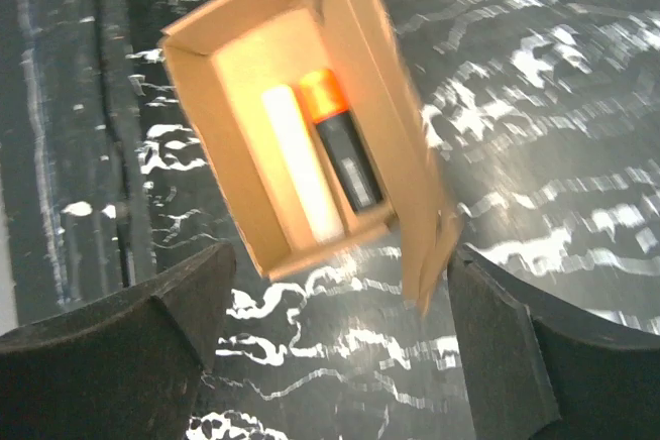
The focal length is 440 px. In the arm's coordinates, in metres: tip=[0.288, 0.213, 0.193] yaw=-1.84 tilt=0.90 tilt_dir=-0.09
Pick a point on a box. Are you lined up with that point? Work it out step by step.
Box: pixel (235, 157)
Going straight down, the gripper lands at: (400, 227)
Error right in the image: about -0.120 m
Error up in the image: about 0.053 m
Image right, in the arm's axes = (cos(yaw), sin(yaw)) = (cos(-1.84), sin(-1.84)) = (-0.266, -0.964)
Image up, in the arm's axes = (-sin(yaw), cos(yaw)) = (0.964, -0.266)
Move = error right * image right + error up * image up = -0.120 * (-0.266, -0.964) + 0.053 * (0.964, -0.266) = (0.083, 0.102) m
Target = tip + move = (0.288, 0.213) + (0.083, 0.102) = (0.371, 0.315) m
Distance to move = sqrt(0.083^2 + 0.102^2) = 0.132 m
Lined up (within 0.02 m)? 0.132 >= 0.02, so no
